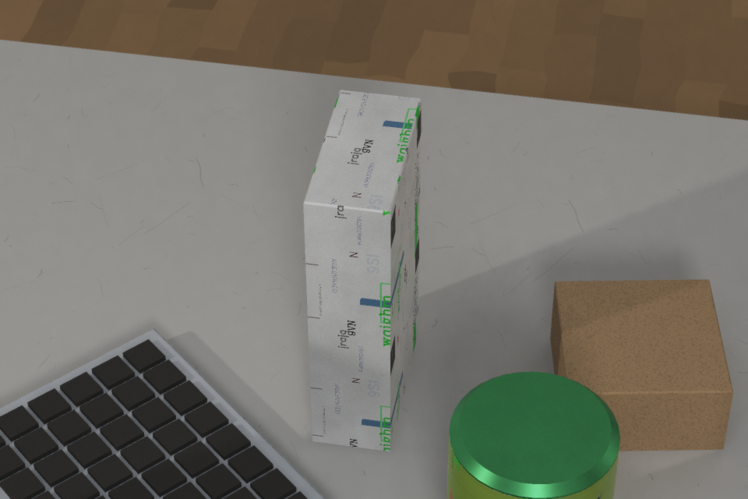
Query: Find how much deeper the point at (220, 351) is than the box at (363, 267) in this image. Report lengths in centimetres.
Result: Approx. 13.6 cm
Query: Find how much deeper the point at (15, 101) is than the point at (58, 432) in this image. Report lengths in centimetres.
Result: Approx. 22.8 cm
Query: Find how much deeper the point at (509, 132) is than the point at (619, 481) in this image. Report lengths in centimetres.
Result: Approx. 20.7 cm
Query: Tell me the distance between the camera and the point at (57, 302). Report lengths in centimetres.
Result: Approx. 104.3 cm
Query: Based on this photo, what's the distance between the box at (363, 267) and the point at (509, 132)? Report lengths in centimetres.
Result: Approx. 29.8 cm
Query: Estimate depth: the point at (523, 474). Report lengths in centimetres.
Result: Approx. 80.4 cm
